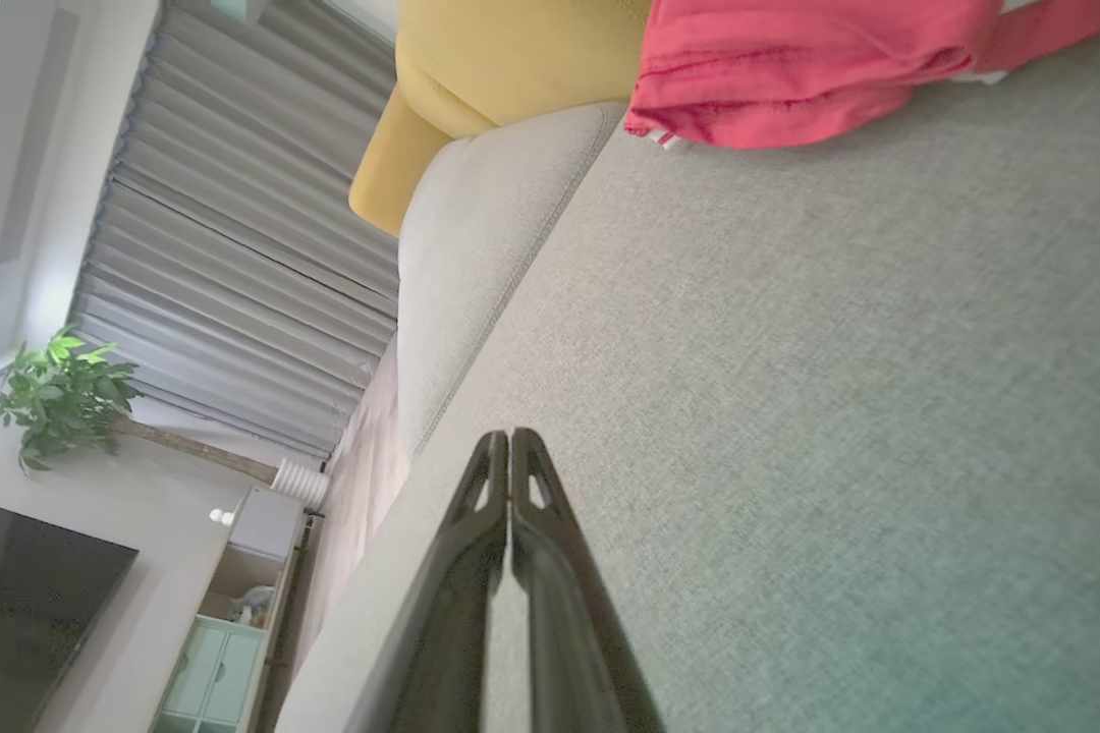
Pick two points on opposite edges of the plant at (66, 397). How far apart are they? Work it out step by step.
Actual size ≈ 74.4 cm
Opposite edges: (36, 470), (88, 347)
Apparent size = √((88 - 36)² + (470 - 347)²) = 134 px
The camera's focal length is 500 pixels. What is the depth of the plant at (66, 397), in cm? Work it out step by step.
Distance = focal length · actual size / apparent size = 500 · 74.4 / 134 = 277.6 cm
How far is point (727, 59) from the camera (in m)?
0.175
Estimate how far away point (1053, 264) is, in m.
0.110
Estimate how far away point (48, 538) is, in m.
2.342
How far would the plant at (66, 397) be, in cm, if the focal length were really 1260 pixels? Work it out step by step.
Distance = focal length · actual size / apparent size = 1260 · 74.4 / 134 = 699.6 cm
